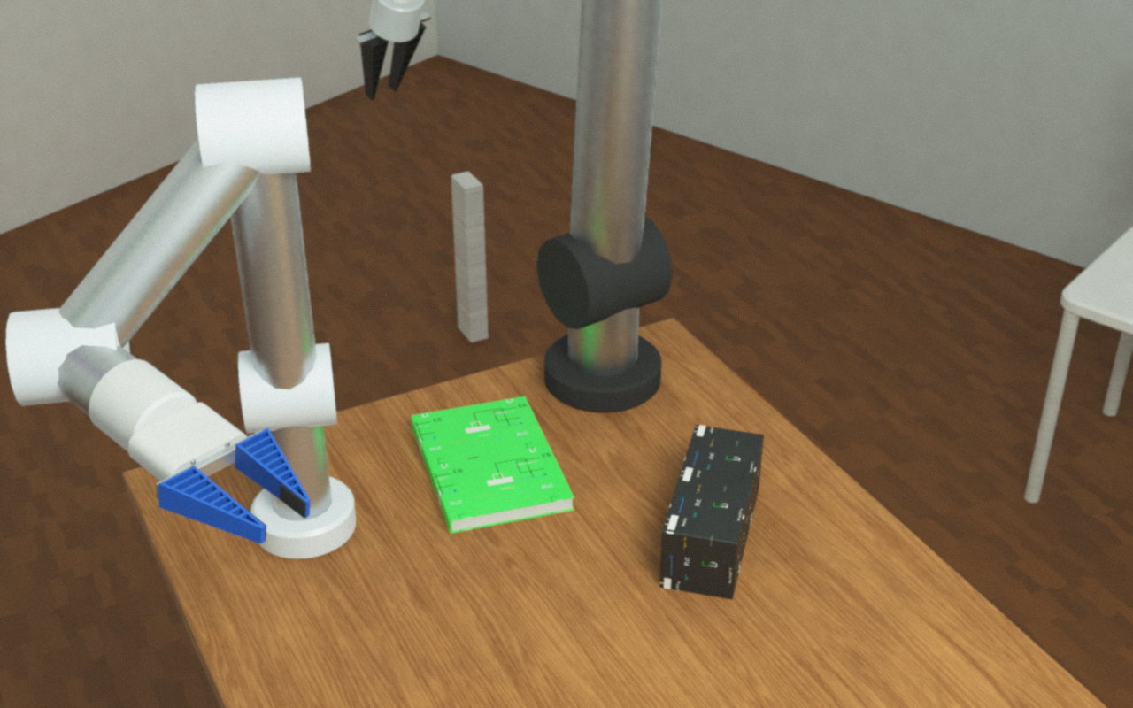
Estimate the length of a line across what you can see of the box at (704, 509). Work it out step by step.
Real size ≈ 8.0 cm
Edges: (671, 501), (751, 520)
Size in the image = sqrt((751 - 671)^2 + (520 - 501)^2) = 82 px
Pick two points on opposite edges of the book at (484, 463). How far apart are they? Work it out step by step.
Real size ≈ 13.8 cm
Edges: (430, 474), (551, 451)
Size in the image = sqrt((551 - 430)^2 + (474 - 451)^2) = 123 px
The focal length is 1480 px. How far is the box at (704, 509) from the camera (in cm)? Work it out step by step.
Distance from the camera = focal length * real size / size in the image = 1480 * 8.0 / 82 = 144.4 cm
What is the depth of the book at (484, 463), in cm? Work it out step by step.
Distance from the camera = focal length * real size / size in the image = 1480 * 13.8 / 123 = 166.0 cm
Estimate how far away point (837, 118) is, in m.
3.94
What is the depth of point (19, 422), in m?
3.10
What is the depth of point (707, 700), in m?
1.34
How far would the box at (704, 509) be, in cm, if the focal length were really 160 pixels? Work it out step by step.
Distance from the camera = focal length * real size / size in the image = 160 * 8.0 / 82 = 15.6 cm
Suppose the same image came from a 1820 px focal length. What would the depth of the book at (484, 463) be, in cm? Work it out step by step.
Distance from the camera = focal length * real size / size in the image = 1820 * 13.8 / 123 = 204.2 cm
